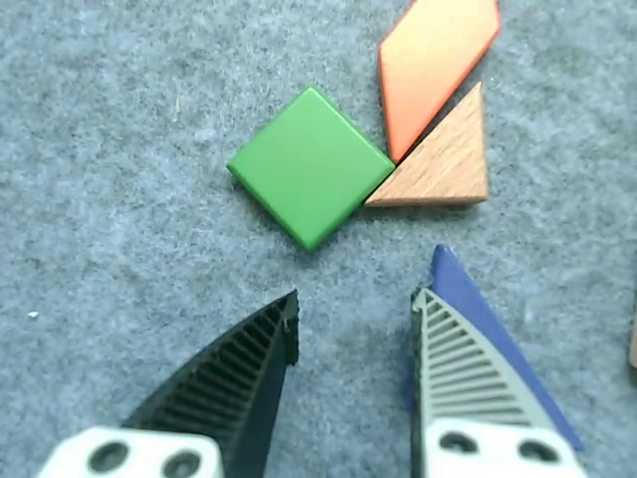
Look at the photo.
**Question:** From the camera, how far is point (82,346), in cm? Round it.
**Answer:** approximately 13 cm

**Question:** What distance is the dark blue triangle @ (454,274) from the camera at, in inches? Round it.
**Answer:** approximately 5 in

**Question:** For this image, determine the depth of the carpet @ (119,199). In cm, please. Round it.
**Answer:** approximately 14 cm

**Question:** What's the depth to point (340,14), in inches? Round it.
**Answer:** approximately 6 in

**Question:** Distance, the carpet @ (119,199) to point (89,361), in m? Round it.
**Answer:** approximately 0.05 m

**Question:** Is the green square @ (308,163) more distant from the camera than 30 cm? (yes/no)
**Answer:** no

